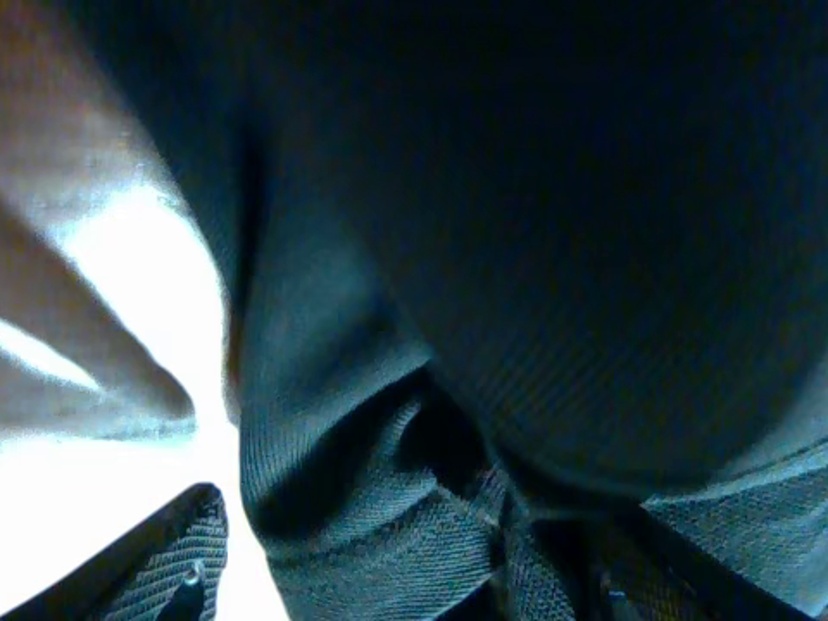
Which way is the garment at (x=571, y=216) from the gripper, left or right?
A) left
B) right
B
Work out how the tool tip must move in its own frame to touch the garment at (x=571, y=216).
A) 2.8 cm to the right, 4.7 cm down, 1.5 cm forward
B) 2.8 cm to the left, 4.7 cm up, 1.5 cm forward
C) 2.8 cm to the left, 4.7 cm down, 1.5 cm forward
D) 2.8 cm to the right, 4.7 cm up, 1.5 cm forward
D
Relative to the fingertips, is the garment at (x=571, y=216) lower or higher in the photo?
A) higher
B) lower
A
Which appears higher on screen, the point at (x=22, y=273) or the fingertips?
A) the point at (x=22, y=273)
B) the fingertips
A
